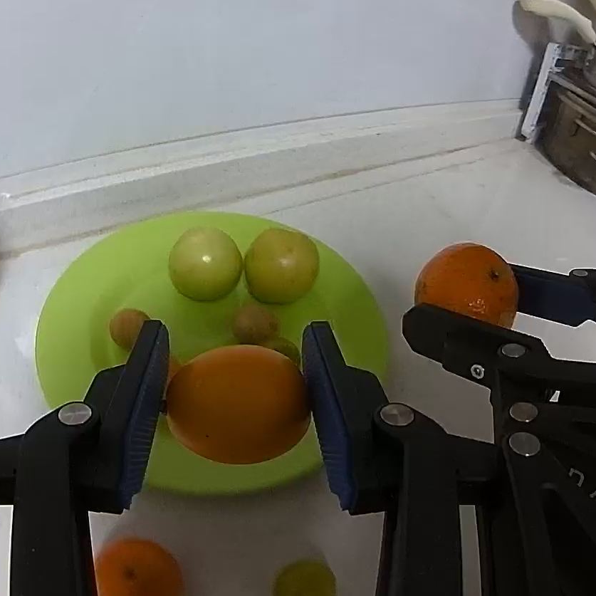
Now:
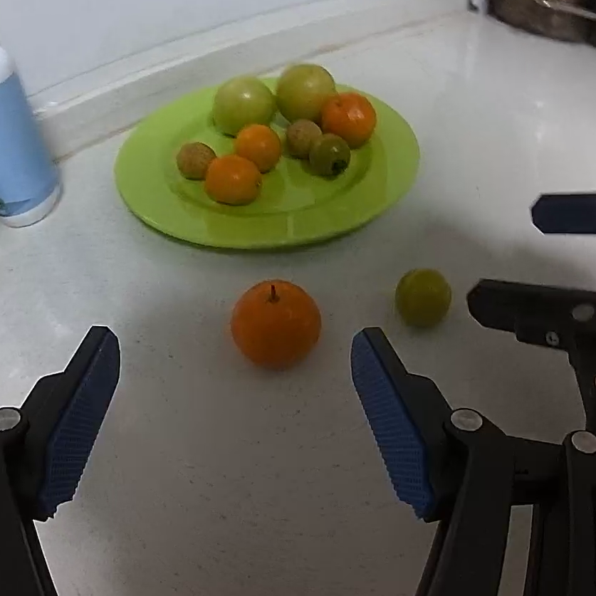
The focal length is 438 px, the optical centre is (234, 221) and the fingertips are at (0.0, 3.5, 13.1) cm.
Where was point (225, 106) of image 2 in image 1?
[178, 266]
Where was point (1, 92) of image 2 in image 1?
out of view
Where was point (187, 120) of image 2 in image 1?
[143, 256]
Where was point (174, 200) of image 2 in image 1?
[90, 369]
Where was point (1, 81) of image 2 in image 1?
out of view
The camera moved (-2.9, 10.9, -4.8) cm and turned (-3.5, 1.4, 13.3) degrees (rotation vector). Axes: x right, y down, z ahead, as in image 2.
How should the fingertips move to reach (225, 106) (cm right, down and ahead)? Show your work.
Match in image 1: (178, 266)
Lens distortion: small
Corrected for the turn = (178, 266) rotated by (3.5, -1.4, -13.3) degrees = (176, 252)
Shift in y = 252 − 106 = 146 px
Pixels from centre = 252 − 221 = 31 px
Depth = (focal length × move down − pixels from centre × move ahead) ÷ shift = (438 × 10.9 − 31 × (-4.8)) ÷ 146 = (4774.2 − (-148.8)) ÷ 146 = 4923 ÷ 146 = 33.7 cm
Right of the camera ≈ -0.7 cm
Down from the camera ≈ -9.0 cm
Offset = (right, down, depth) − fingertips = (-0.7, -9.0, 33.7) − (0.0, 3.5, 13.1) = (-0.7, -12.5, 20.6) cm
If I closed now, would that point be between the fingertips? no
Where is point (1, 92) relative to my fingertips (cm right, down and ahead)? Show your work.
Match in image 1: out of view, so can't triangulate
Depth by eye ≈ 24.6 cm
Right of the camera ≈ -15.1 cm
Down from the camera ≈ -8.3 cm
Offset = (right, down, depth) − fingertips = (-15.1, -8.3, 24.6) − (0.0, 3.5, 13.1) = (-15.1, -11.8, 11.5) cm
If I closed now, would that point be between the fingertips? no
